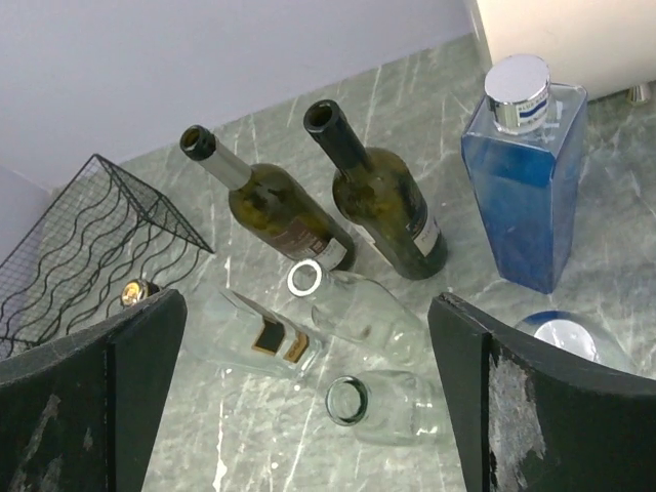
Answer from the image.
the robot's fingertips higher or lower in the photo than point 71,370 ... higher
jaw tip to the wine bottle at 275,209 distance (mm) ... 304
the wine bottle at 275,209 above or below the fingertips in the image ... above
